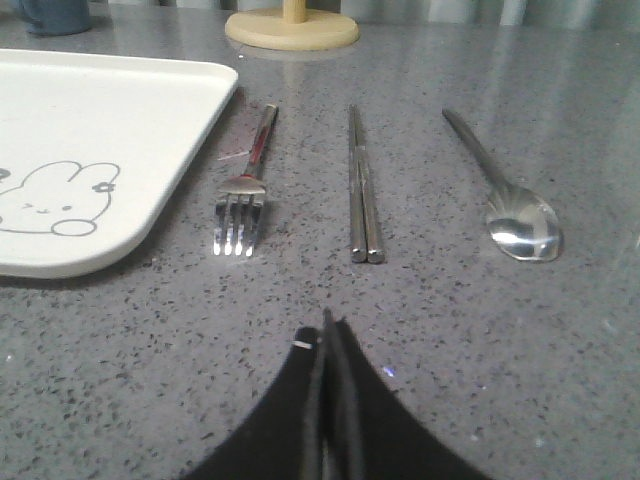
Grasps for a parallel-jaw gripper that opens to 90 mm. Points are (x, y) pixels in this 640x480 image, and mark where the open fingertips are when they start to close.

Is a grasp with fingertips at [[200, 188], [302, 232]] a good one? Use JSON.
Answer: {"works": true}

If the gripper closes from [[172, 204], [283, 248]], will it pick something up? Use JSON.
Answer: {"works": false, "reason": "slips"}

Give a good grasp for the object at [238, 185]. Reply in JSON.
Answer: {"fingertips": [[197, 207], [288, 211]]}

